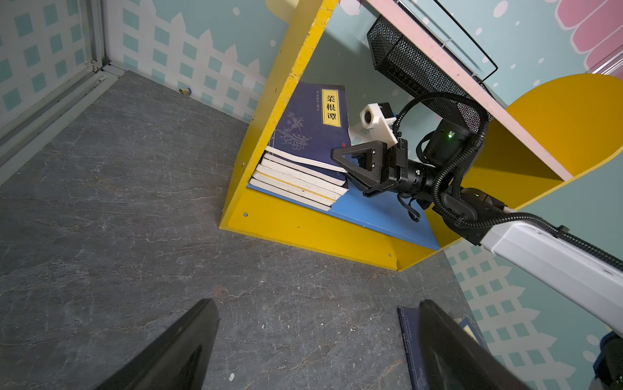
How big is the sideways gap from the hand to the yellow label @ (329, 94), and which way? A rough figure will do. 3 centimeters to the right
Moving forward 10 centimeters along where it's aimed, does the hand stay short of the navy book @ (312, 126)? (yes/no) yes
Estimate how much forward motion is left before the fingertips come level with the yellow label @ (329, 94). A rough figure will do. about 38 centimeters
